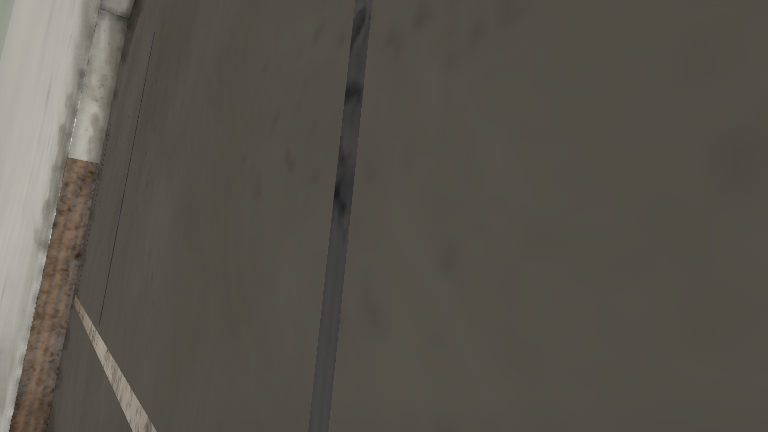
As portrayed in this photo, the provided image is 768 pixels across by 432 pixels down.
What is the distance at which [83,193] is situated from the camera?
7.607 ft

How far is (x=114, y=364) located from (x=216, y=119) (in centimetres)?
61.7

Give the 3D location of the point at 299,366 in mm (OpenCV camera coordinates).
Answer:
(-55, 99, 274)

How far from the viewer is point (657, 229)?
0.125 m

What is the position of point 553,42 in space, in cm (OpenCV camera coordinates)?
(6.6, -6.8, 16.4)

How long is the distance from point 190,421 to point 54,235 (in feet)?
7.827

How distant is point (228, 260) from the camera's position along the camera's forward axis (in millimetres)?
416

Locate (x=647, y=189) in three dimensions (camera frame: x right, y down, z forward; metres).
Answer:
(0.081, -0.008, 0.129)

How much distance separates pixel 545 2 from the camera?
0.557 ft

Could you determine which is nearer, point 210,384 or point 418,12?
point 418,12

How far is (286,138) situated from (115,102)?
2334 mm

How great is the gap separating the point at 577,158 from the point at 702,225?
4.4 centimetres

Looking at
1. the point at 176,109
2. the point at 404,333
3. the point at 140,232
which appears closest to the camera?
the point at 404,333

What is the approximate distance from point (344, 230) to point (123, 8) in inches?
113.22

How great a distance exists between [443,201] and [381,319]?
0.231 ft

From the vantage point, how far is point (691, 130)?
0.400 feet

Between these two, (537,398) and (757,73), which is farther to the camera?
(537,398)

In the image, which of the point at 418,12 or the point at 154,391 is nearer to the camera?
the point at 418,12

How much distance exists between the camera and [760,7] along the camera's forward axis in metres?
0.114

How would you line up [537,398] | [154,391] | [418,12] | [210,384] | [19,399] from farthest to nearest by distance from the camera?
[19,399] → [154,391] → [210,384] → [418,12] → [537,398]

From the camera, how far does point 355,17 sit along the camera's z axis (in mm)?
293

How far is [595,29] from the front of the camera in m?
0.151

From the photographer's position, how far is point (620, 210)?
0.134m
